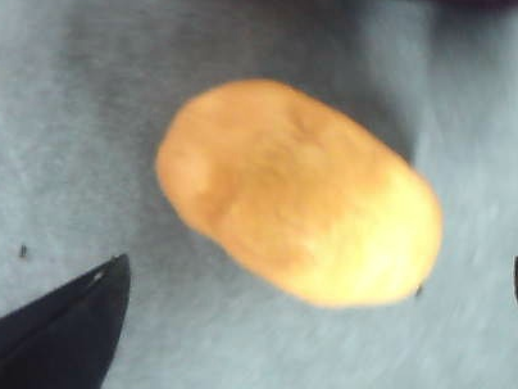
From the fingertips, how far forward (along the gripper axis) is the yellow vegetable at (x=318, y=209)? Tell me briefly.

3.6cm along the approach axis.

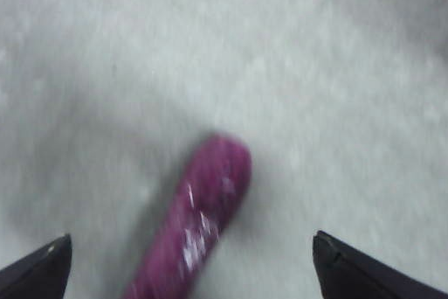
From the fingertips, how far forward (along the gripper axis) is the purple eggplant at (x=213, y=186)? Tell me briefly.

9.6cm along the approach axis.

